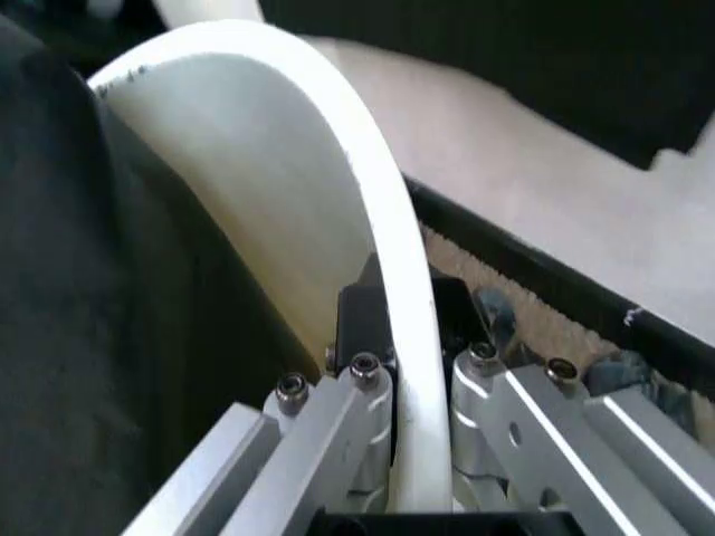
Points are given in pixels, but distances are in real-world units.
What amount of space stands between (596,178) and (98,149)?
0.30 meters

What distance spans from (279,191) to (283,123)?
1.57 inches

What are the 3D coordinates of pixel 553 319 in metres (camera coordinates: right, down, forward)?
(0.210, 0.039, 0.378)

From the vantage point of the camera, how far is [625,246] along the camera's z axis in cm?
27.7

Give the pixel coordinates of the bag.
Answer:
(101, 336)

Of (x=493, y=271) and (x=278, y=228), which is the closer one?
(x=278, y=228)

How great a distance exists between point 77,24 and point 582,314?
787 mm

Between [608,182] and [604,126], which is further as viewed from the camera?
[608,182]

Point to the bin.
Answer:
(380, 223)

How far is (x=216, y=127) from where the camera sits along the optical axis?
0.18 metres

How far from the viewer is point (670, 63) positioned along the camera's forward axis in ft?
0.49

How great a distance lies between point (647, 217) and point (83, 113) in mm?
333

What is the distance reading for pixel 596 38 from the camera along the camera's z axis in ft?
0.54

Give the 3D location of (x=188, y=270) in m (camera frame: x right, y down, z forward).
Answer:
(-0.076, 0.000, 0.166)

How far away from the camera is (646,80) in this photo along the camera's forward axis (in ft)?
0.52

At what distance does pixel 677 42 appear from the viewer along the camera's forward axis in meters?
0.14

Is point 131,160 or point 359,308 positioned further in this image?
point 131,160

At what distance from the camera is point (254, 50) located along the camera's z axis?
140 millimetres

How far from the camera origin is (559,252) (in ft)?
1.10
